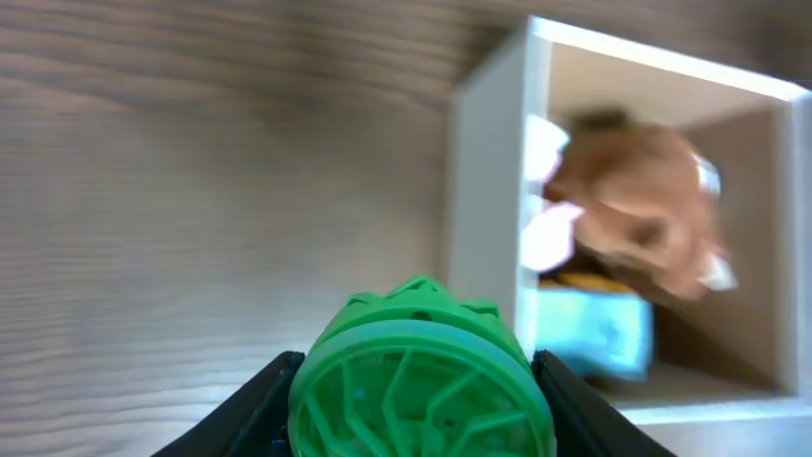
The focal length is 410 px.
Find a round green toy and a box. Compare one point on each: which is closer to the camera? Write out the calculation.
Round green toy: at (412, 387), depth ≈ 7.4 cm
Box: at (562, 70), depth ≈ 24.1 cm
Comparison: 7.4 < 24.1
Closer to the camera: round green toy
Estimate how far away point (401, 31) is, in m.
0.281
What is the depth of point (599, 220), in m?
0.242
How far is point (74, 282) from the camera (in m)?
0.218
